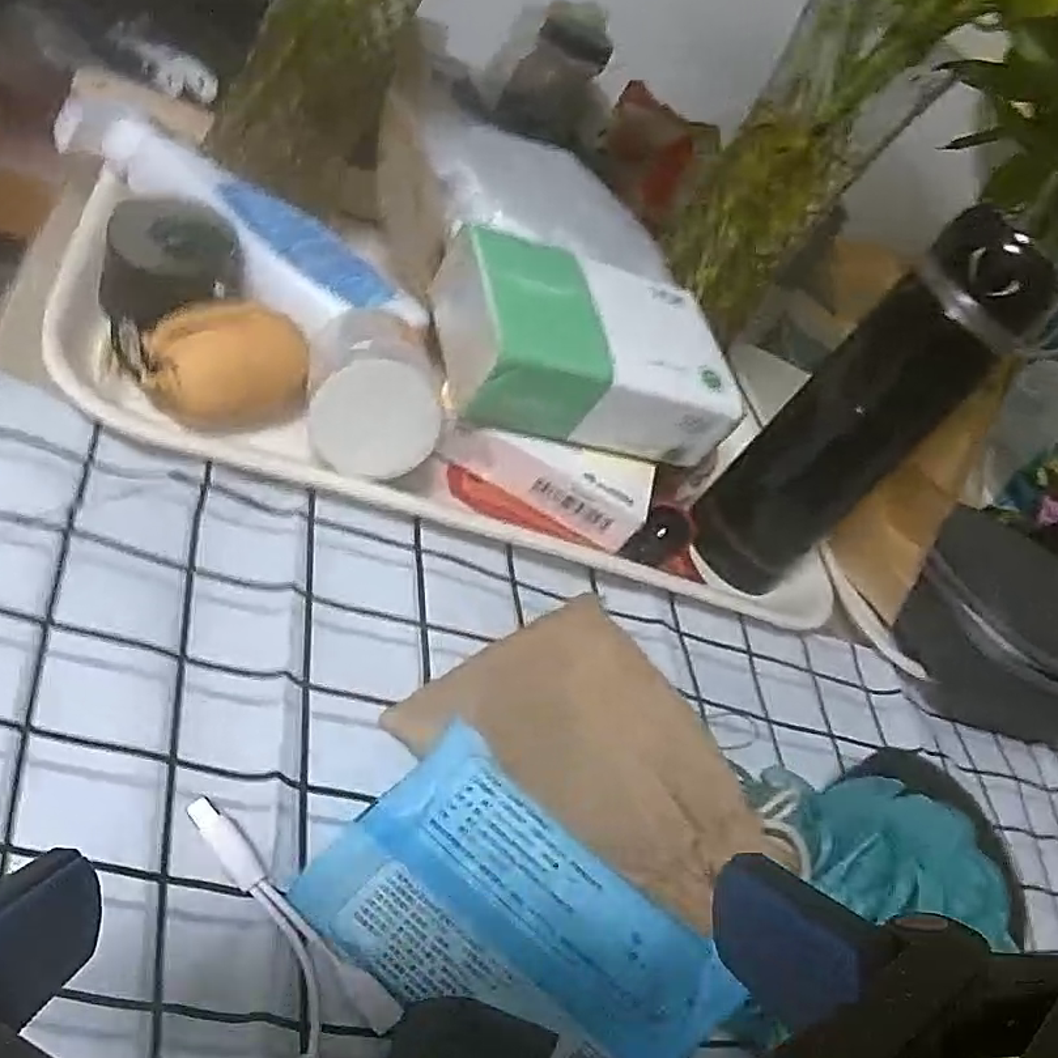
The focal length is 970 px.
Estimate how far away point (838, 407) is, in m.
0.432
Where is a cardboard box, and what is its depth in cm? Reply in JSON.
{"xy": [559, 347], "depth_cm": 39.5}
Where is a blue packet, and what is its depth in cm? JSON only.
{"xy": [457, 884], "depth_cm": 28.3}
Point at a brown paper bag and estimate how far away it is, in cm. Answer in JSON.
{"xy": [581, 718], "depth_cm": 33.8}
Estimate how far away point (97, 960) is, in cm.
24.7
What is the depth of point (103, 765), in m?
0.284
